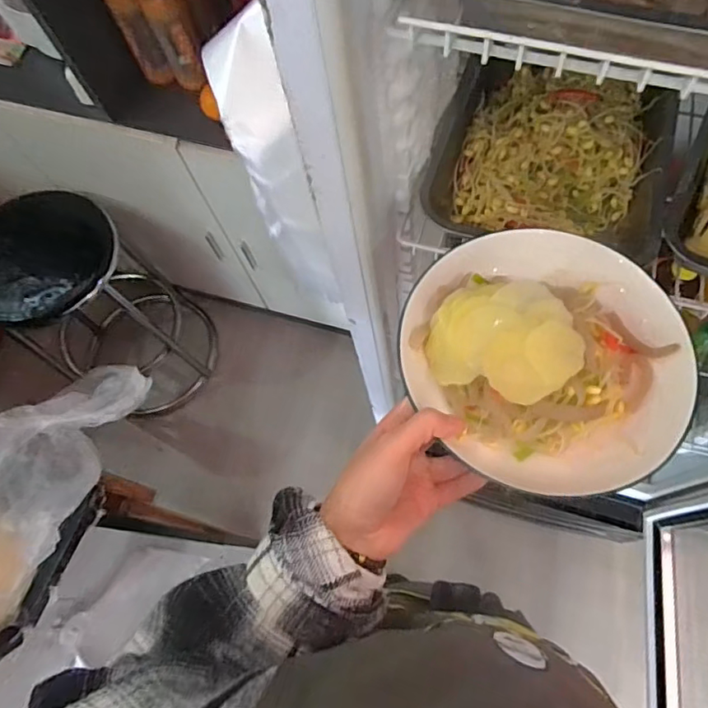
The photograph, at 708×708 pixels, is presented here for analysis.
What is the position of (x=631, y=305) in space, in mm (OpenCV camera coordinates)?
(212, -38, 404)

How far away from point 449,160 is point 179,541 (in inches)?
26.97

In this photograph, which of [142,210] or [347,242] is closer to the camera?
[347,242]

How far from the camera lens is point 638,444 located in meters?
0.363

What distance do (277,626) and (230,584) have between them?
4.0cm

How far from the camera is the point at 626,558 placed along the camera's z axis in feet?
4.135

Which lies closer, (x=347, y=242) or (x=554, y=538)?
(x=347, y=242)

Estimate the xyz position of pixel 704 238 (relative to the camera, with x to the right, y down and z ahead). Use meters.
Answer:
(0.325, -0.107, 0.485)

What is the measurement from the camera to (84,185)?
131.9cm

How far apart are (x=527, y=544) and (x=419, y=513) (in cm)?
110.0

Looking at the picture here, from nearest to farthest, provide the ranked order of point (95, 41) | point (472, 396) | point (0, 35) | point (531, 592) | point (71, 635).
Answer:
point (472, 396), point (71, 635), point (95, 41), point (0, 35), point (531, 592)

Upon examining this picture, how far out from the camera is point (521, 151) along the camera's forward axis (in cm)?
52.2

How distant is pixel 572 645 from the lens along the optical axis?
1.274 metres

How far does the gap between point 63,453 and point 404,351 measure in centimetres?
47.6

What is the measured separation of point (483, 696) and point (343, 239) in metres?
0.375

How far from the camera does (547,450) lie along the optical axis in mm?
378

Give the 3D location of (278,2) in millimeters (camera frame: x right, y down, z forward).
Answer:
(-41, -194, 297)

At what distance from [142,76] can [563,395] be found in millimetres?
980

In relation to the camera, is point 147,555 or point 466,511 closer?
point 147,555

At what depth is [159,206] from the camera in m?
1.364

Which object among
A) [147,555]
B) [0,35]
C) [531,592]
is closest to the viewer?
[147,555]

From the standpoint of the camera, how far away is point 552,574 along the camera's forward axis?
1.330 m

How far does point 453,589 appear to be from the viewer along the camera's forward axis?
469 mm
